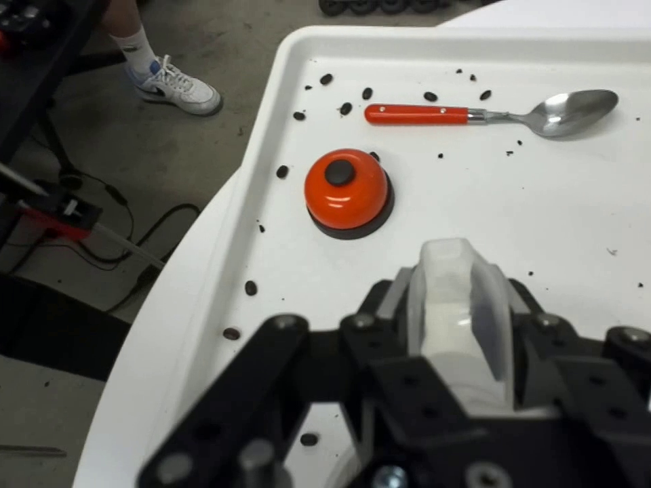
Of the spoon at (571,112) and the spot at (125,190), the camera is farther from the spot at (125,190).
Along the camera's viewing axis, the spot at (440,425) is 0.08 m out.
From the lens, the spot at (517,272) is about 0.34 m away.
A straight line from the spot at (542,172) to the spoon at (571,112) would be 0.05 m long.
